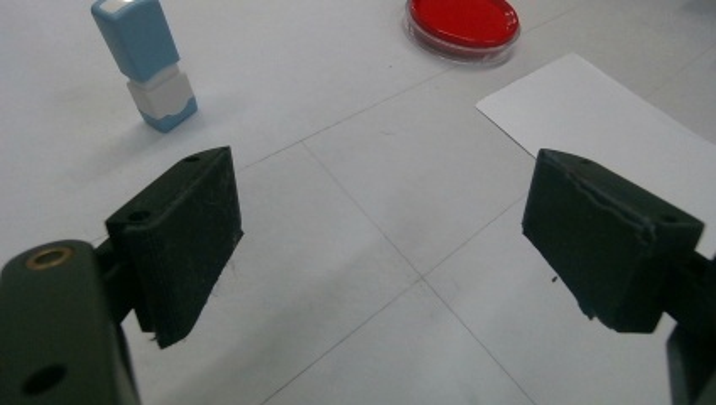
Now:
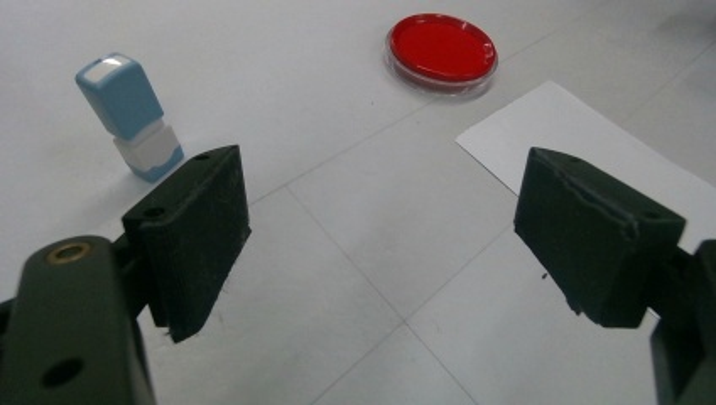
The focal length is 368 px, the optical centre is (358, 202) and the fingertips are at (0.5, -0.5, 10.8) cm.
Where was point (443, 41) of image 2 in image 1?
[464, 7]
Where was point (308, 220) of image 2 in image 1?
[324, 175]
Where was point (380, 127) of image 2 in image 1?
[399, 89]
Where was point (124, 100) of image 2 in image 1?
[141, 37]
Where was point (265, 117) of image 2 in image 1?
[282, 75]
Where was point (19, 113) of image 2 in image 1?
[30, 60]
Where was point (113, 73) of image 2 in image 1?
[130, 5]
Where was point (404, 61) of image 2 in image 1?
[424, 26]
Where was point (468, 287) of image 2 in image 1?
[488, 248]
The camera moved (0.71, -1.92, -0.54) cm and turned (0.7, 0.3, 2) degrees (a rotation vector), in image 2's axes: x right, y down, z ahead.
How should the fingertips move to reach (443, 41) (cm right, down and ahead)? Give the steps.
In image 1: (464, 7)
Lens distortion: small
With the camera's turn undone = (464, 7) rotated by (-0.7, -0.3, -2) degrees = (455, 9)
Shift in y = 9 - 41 = -32 px
Pixels from centre = 9 - 202 = -193 px
Depth = (focal length * move down - pixels from centre * move ahead) / shift = (368 * (-1.92) - (-193) * (-0.54)) / (-32) = (-706.56 - 104.22) / (-32) = -810.78 / (-32) = 25.3 cm
Right of the camera = (x - centre x) * depth / focal length = (443 - 358) * 25.3 / 368 = 5.8 cm
Down from the camera = (y - centre y) * depth / focal length = (41 - 202) * 25.3 / 368 = -11.1 cm
Offset = (right, down, depth) - fingertips = (5.8, -11.1, 25.3) - (0.5, -0.5, 10.8) = (5.3, -10.6, 14.5) cm
Between the fingers? no
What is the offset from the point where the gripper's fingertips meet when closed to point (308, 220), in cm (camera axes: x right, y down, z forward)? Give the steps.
In image 1: (324, 175)
Lens distortion: small
With the camera's turn undone = (324, 175) rotated by (-0.7, -0.3, -2) degrees = (321, 181)
Shift in y = 181 - 220 = -39 px
Pixels from centre = 181 - 202 = -21 px
Depth = (focal length * move down - pixels from centre * move ahead) / shift = (368 * (-1.92) - (-21) * (-0.54)) / (-39) = (-706.56 - 11.34) / (-39) = -717.9 / (-39) = 18.4 cm
Right of the camera = (x - centre x) * depth / focal length = (308 - 358) * 18.4 / 368 = -2.5 cm
Down from the camera = (y - centre y) * depth / focal length = (220 - 202) * 18.4 / 368 = 0.9 cm
Offset = (right, down, depth) - fingertips = (-2.5, 0.9, 18.4) - (0.5, -0.5, 10.8) = (-3.0, 1.4, 7.6) cm
Between the fingers? no
